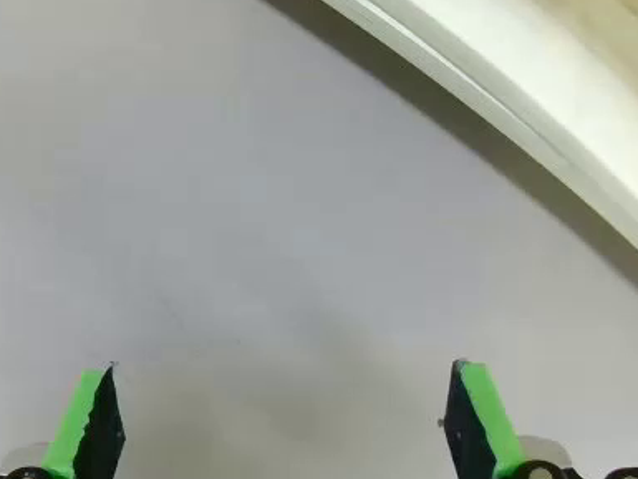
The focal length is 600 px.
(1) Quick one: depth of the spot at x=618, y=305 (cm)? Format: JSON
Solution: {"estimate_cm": 29.2}
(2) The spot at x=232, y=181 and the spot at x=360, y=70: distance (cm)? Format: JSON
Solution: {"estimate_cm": 8.1}
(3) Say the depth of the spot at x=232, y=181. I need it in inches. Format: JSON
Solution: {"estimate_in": 10.1}
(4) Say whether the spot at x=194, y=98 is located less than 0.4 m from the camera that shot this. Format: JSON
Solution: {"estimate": true}
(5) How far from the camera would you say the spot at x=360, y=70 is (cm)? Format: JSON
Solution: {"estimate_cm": 27.5}
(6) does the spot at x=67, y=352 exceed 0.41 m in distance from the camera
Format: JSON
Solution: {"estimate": false}
